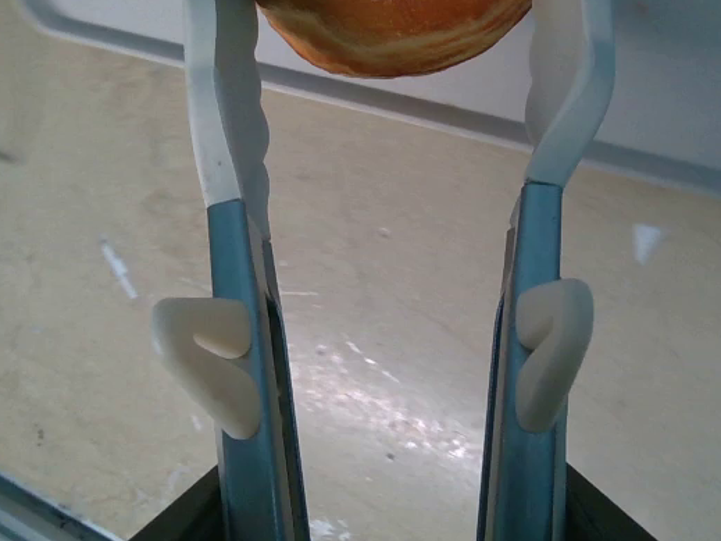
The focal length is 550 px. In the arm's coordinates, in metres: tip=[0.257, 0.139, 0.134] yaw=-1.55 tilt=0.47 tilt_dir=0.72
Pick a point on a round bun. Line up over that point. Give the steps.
Round bun: pixel (356, 20)
Going straight down, the gripper lands at: (493, 339)
Error right in the picture ≈ -0.016 m
Error up in the picture ≈ 0.088 m
Picture right, in the arm's axes = (cos(yaw), sin(yaw)) = (cos(-1.55), sin(-1.55)) = (0.021, -1.000)
Picture up, in the arm's axes = (-sin(yaw), cos(yaw)) = (1.000, 0.021)
Move = error right · picture right + error up · picture up = -0.016 · (0.021, -1.000) + 0.088 · (1.000, 0.021) = (0.088, 0.018) m
Target = tip + move = (0.257, 0.139) + (0.088, 0.018) = (0.345, 0.157) m
Distance to move = √(0.088² + 0.018²) = 0.090 m
Lined up to begin with (within 0.02 m)? 0.090 ≥ 0.02, so no
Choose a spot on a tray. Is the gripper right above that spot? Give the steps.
Tray: pixel (720, 103)
Going straight down, the gripper lands at: (493, 339)
Error right in the picture ≈ 0.073 m
Error up in the picture ≈ 0.084 m
Picture right, in the arm's axes = (cos(yaw), sin(yaw)) = (cos(-1.55), sin(-1.55)) = (0.021, -1.000)
Picture up, in the arm's axes = (-sin(yaw), cos(yaw)) = (1.000, 0.021)
Move = error right · picture right + error up · picture up = 0.073 · (0.021, -1.000) + 0.084 · (1.000, 0.021) = (0.086, -0.071) m
Target = tip + move = (0.257, 0.139) + (0.086, -0.071) = (0.343, 0.068) m
Distance to move = √(0.086² + (-0.071)²) = 0.112 m
Lined up (within 0.02 m)? 0.112 ≥ 0.02, so no
